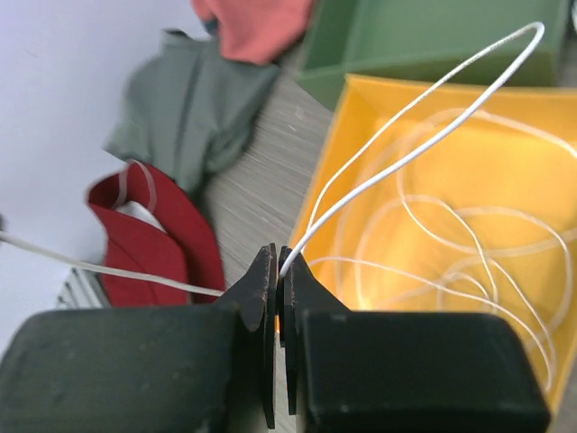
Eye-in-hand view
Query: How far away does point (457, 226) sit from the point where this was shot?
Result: around 25.4 centimetres
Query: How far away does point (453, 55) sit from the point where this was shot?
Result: around 21.4 centimetres
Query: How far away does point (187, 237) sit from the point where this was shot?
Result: around 40.7 centimetres
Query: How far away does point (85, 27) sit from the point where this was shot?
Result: around 47.3 centimetres
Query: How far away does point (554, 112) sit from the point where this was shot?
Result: around 19.6 centimetres
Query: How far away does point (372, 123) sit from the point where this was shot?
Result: around 30.4 centimetres
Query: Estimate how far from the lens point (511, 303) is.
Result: around 22.4 centimetres
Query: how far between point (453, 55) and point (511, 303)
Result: around 16.0 centimetres
